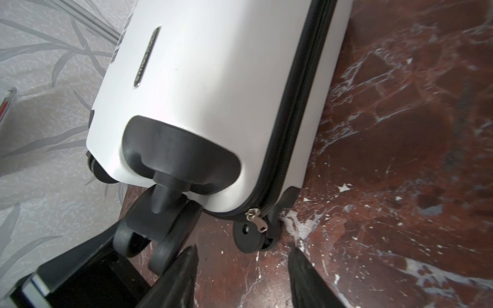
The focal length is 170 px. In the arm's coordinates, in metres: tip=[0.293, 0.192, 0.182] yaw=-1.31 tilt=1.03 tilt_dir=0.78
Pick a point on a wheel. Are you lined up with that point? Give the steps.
Wheel: pixel (129, 243)
Spot straight below the gripper: (324, 238)
Offset right in the image ≈ -0.073 m
Offset up in the image ≈ 0.004 m
Image right, in the arm's axes = (cos(yaw), sin(yaw)) = (cos(-1.31), sin(-1.31)) = (0.258, -0.966)
Image up, in the arm's axes = (-sin(yaw), cos(yaw)) = (0.966, 0.258)
Move = offset right × image right + offset up × image up = -0.073 × (0.258, -0.966) + 0.004 × (0.966, 0.258) = (-0.015, 0.072) m
Target = tip + move = (0.293, 0.192) + (-0.015, 0.072) = (0.278, 0.264) m
Length of the move = √((-0.015)² + 0.072²) = 0.074 m
Lined up (within 0.02 m)? 0.074 ≥ 0.02, so no
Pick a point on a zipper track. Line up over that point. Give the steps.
Zipper track: pixel (321, 12)
Spot straight below the gripper: (324, 238)
Offset right in the image ≈ 0.061 m
Offset up in the image ≈ 0.204 m
Image right, in the arm's axes = (cos(yaw), sin(yaw)) = (cos(-1.31), sin(-1.31)) = (0.258, -0.966)
Image up, in the arm's axes = (-sin(yaw), cos(yaw)) = (0.966, 0.258)
Move = offset right × image right + offset up × image up = 0.061 × (0.258, -0.966) + 0.204 × (0.966, 0.258) = (0.213, -0.006) m
Target = tip + move = (0.293, 0.192) + (0.213, -0.006) = (0.506, 0.186) m
Length of the move = √(0.213² + (-0.006)²) = 0.213 m
Lined up to begin with (within 0.02 m)? 0.213 ≥ 0.02, so no
